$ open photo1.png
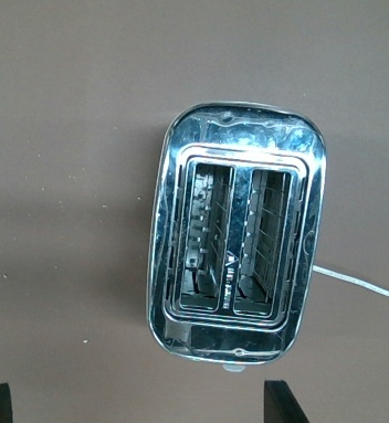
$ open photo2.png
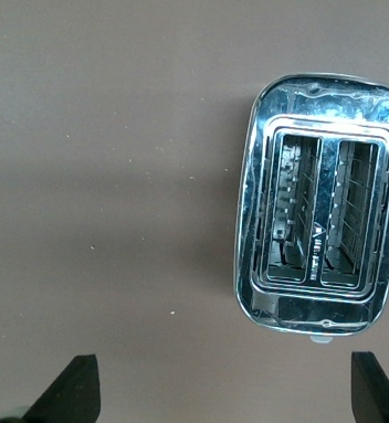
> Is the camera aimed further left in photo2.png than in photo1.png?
Yes
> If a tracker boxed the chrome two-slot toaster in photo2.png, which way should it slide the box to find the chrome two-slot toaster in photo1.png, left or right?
Left
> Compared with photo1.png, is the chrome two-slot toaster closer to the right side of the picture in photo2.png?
Yes
